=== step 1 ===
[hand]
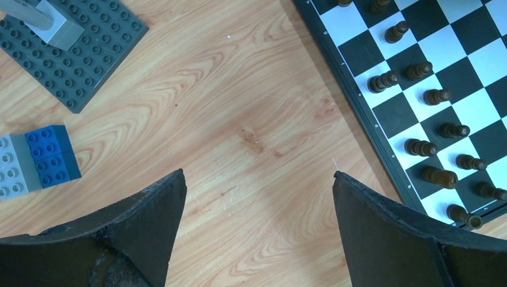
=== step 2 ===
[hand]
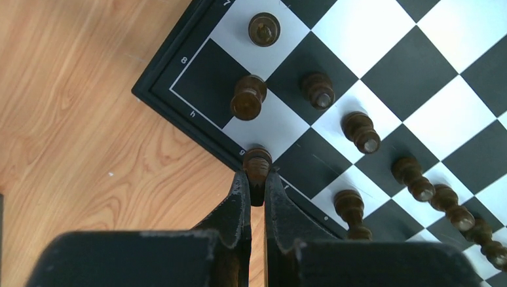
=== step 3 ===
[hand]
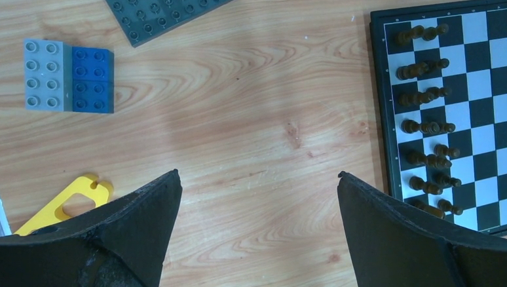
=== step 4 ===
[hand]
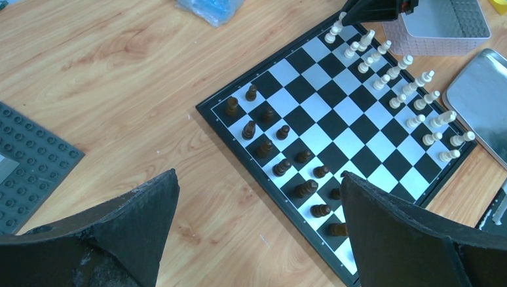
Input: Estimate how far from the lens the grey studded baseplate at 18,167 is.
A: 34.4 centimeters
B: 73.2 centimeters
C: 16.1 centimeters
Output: A
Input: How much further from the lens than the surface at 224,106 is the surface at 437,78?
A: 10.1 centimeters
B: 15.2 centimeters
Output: A
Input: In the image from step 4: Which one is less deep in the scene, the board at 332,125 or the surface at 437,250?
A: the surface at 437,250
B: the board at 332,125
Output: A
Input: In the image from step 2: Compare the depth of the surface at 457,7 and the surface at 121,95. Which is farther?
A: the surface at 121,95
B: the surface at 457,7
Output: A
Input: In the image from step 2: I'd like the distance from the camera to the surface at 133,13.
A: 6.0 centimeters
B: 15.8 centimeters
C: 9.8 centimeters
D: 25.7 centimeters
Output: B
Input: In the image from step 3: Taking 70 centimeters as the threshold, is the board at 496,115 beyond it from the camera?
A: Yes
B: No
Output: B
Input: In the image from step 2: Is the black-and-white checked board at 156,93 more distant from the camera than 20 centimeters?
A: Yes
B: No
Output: B
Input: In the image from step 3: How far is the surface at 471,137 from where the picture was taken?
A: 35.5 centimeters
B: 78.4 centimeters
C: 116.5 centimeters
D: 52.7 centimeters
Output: A
